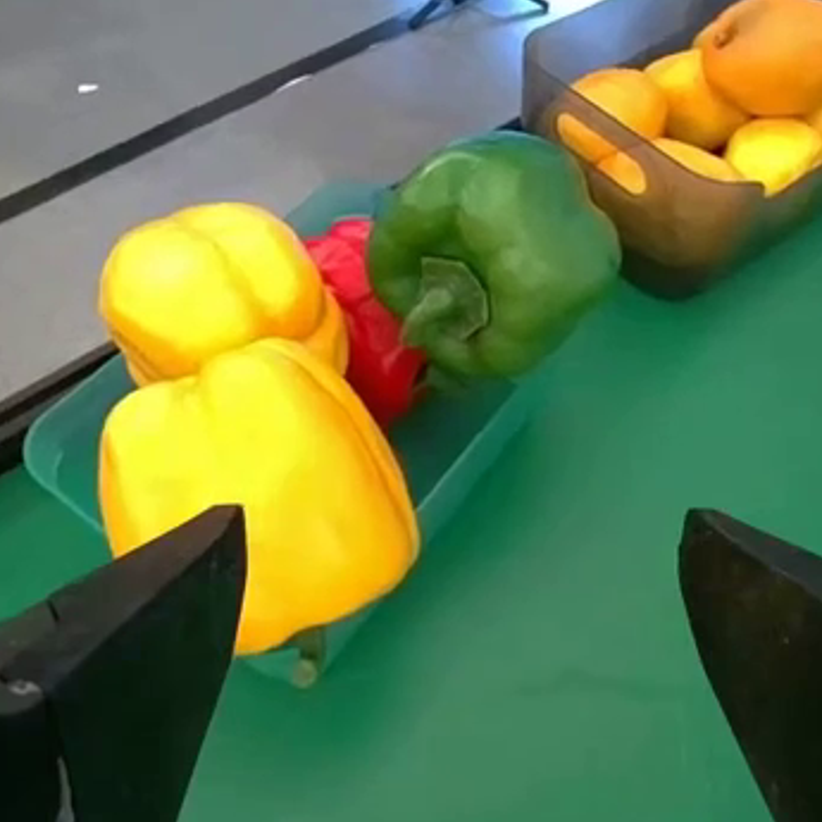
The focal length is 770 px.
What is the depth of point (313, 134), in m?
1.78
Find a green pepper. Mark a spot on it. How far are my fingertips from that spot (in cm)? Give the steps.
Where the fingertips would meet: at (467, 545), depth ~ 11.0 cm
Green pepper: at (492, 248), depth ~ 23.2 cm
Forward = object depth - fingertip depth = 23.2 - 11.0 = 12.2 cm
Right of the fingertips ~ 1.9 cm
Down from the fingertips ~ -6.7 cm
Distance = sqrt(forward**2 + right**2 + down**2) = sqrt(12.2**2 + 1.9**2 + (-6.7)**2) = 14.0 cm
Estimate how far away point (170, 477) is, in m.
0.19
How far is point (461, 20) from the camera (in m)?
2.04
